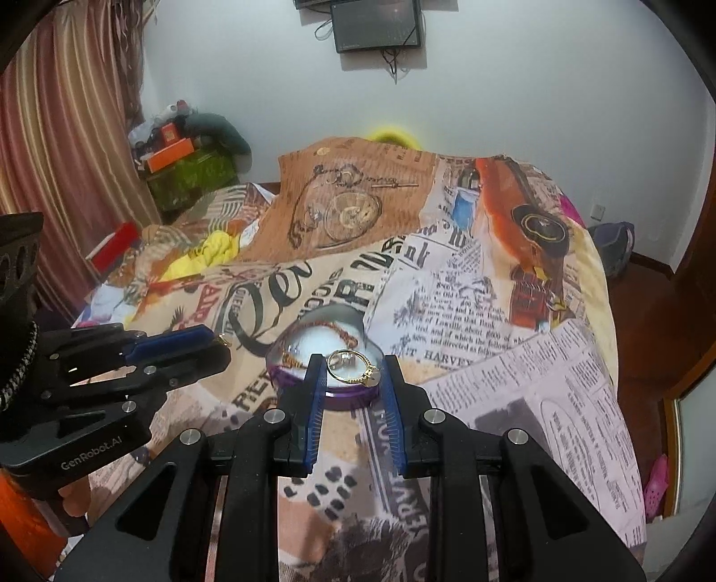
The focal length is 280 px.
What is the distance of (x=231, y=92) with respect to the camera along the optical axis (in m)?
1.21

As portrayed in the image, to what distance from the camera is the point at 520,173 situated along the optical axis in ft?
1.78

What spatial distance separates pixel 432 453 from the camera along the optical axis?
0.07 meters

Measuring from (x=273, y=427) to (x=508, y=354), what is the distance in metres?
0.24

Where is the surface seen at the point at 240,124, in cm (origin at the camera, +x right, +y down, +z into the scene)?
(-66.8, -104.9, 136.9)

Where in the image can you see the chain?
(345, 334)

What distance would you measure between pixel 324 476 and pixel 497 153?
143.8cm

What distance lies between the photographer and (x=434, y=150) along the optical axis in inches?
46.98

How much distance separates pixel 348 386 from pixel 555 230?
0.55 metres

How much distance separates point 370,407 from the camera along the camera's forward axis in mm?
219

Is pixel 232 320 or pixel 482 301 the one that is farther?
pixel 232 320

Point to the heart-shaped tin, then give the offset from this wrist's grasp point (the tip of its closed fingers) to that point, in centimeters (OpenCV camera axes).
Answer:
[349,399], offset (0.0, 4.6, 8.2)

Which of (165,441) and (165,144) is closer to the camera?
(165,441)

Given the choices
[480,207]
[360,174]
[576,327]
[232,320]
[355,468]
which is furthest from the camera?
[360,174]

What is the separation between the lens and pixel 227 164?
1.51 metres

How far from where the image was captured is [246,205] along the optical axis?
0.96 metres

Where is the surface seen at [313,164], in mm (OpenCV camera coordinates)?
(-84, -312, 602)

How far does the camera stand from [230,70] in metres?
1.10

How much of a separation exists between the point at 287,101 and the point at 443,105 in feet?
2.66
